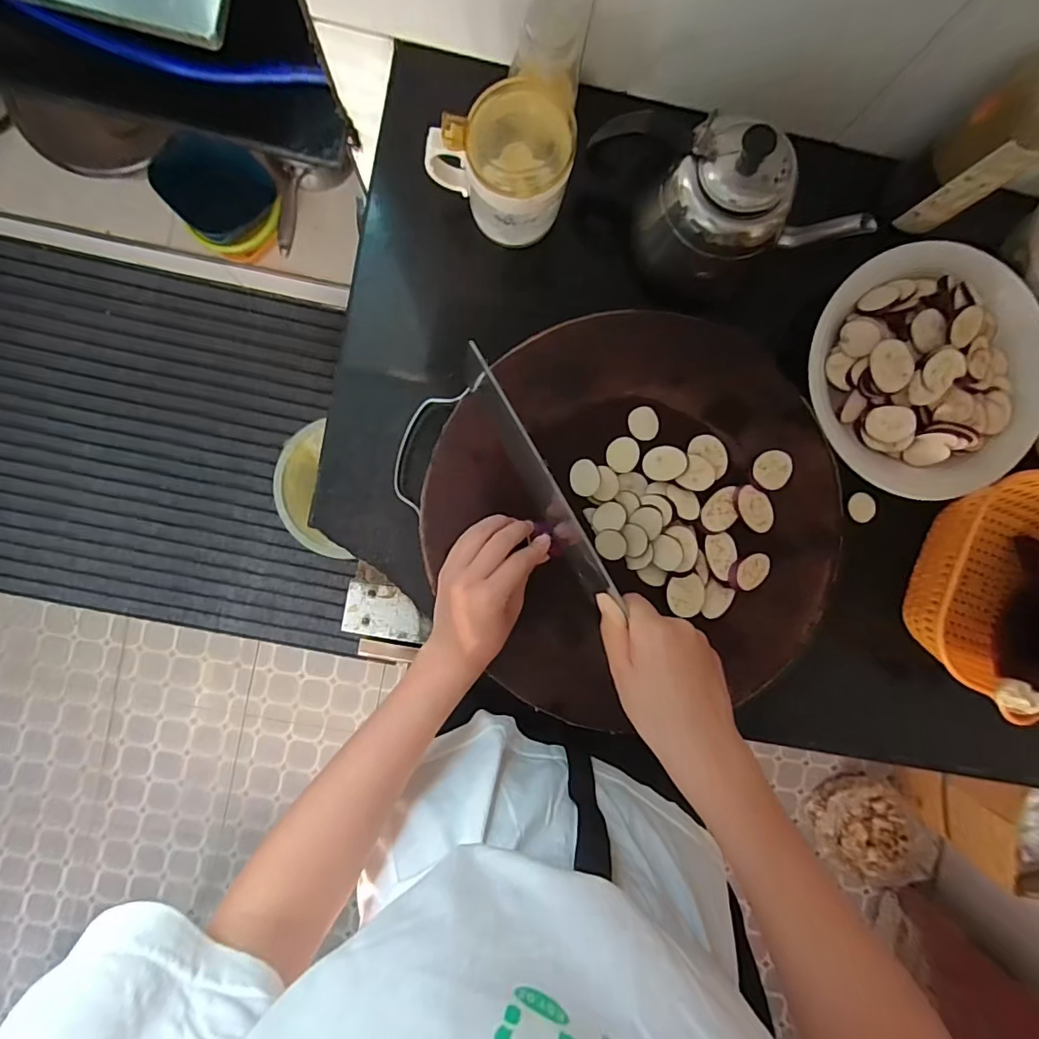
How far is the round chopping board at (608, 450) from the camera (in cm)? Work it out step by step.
Opposite edges: (418, 522), (841, 522)
Real size ~ 36.7 cm
Size in the image = 841 - 418 = 423 px
Focal length ~ 520 px
Depth = focal length * real size / size in the image = 520 * 36.7 / 423 = 45.1 cm
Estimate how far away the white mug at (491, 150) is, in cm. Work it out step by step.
Opposite edges: (509, 75), (509, 248)
Real size ~ 14.1 cm
Size in the image = 248 - 75 = 173 px
Depth = focal length * real size / size in the image = 520 * 14.1 / 173 = 42.4 cm
